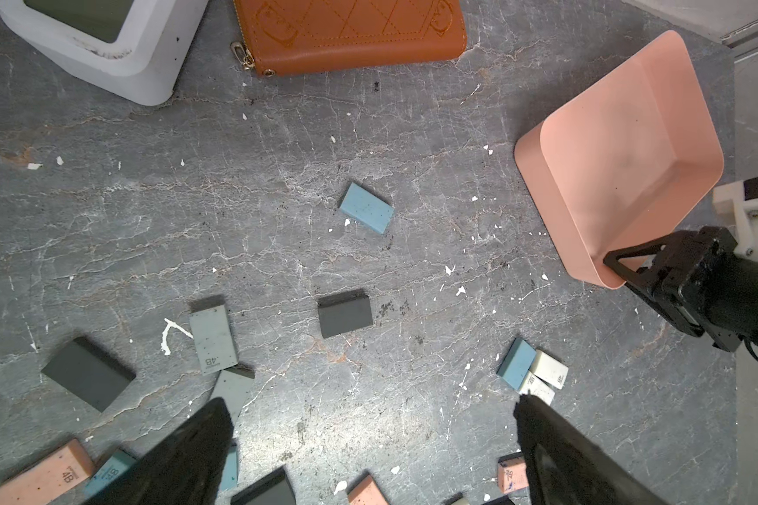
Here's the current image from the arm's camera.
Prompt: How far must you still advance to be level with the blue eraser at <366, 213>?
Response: Approx. 18 cm.

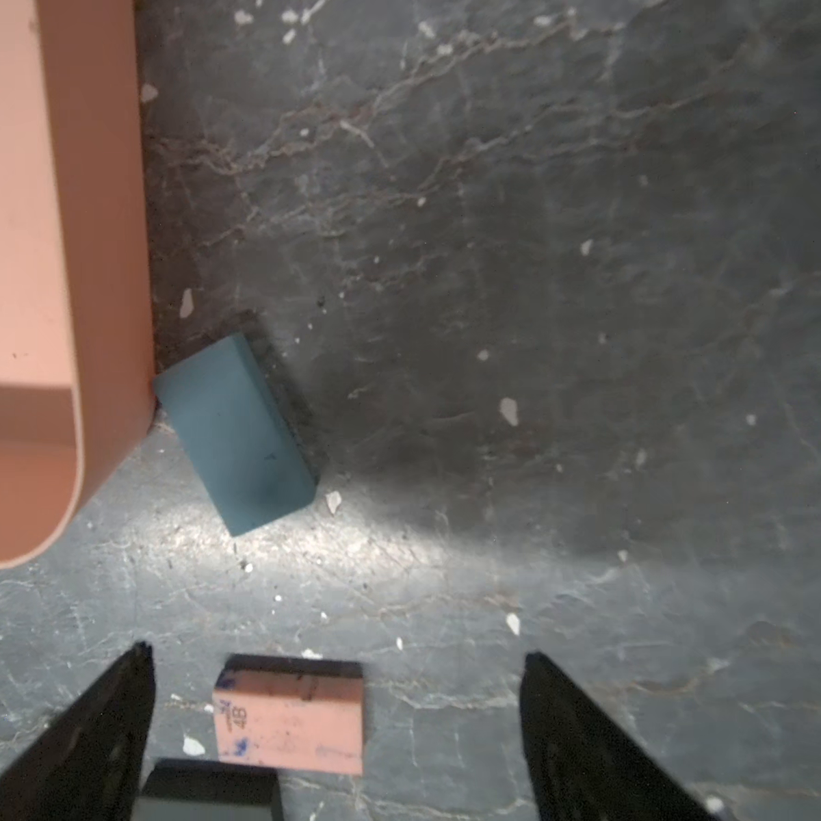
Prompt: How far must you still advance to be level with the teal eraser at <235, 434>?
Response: Approx. 4 cm.

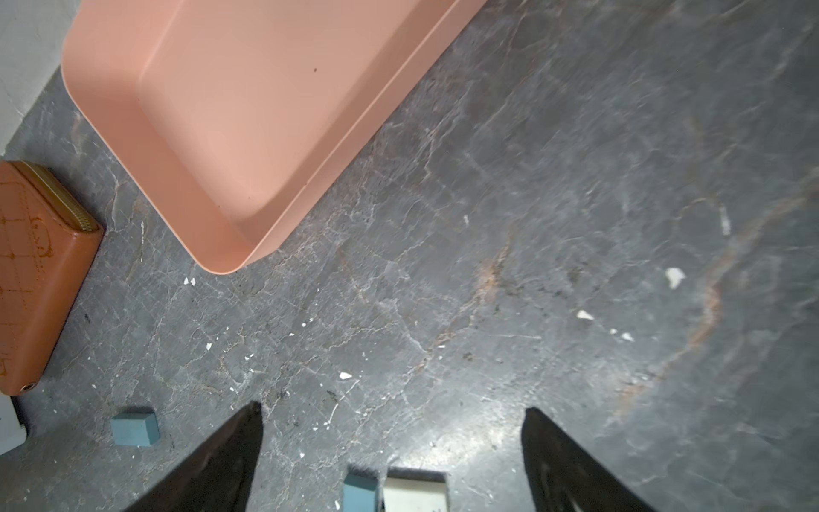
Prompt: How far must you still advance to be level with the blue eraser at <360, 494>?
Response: Approx. 6 cm.

